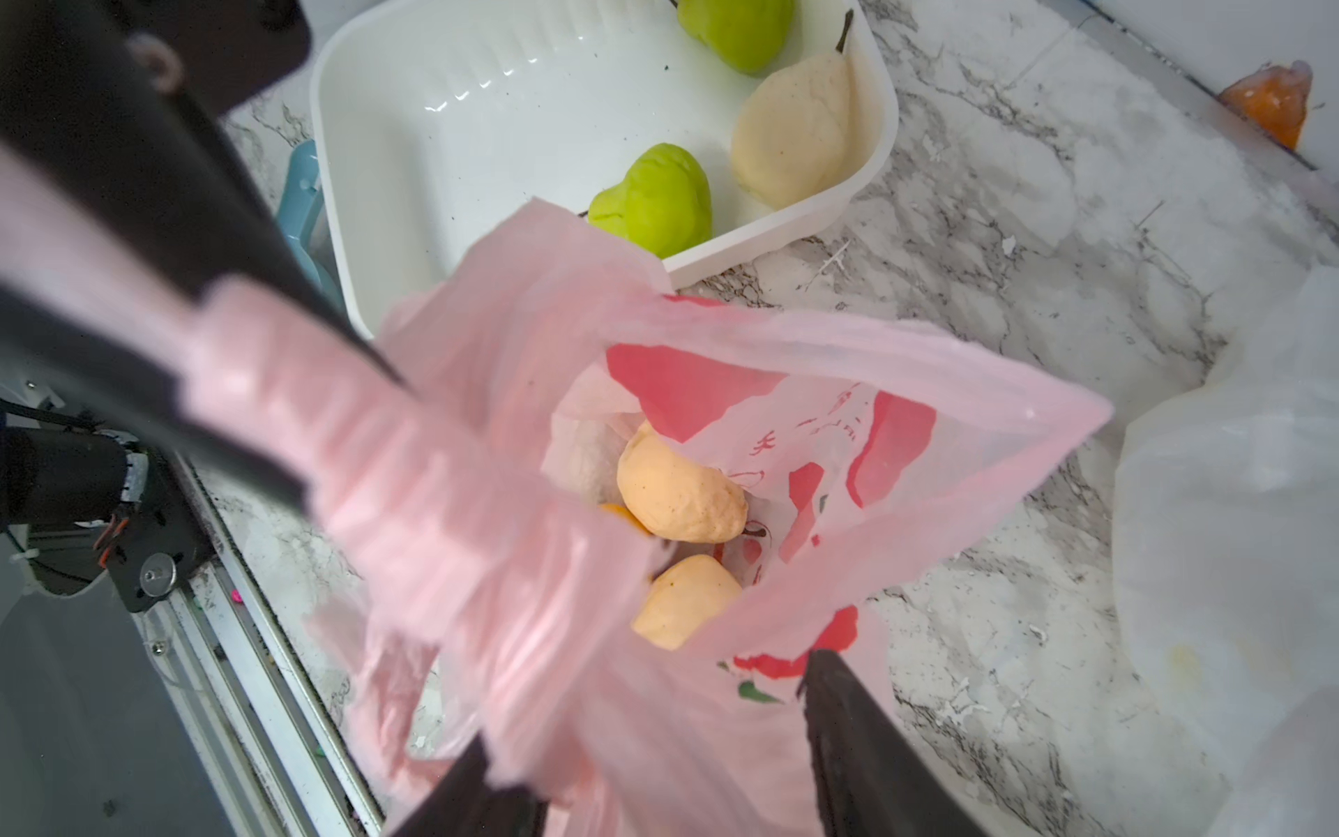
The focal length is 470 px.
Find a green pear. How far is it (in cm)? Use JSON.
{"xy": [741, 27], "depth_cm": 31.8}
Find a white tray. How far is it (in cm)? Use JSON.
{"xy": [481, 106], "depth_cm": 38.1}
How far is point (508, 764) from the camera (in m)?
0.054
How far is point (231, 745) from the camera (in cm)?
33.5
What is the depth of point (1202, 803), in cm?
26.1
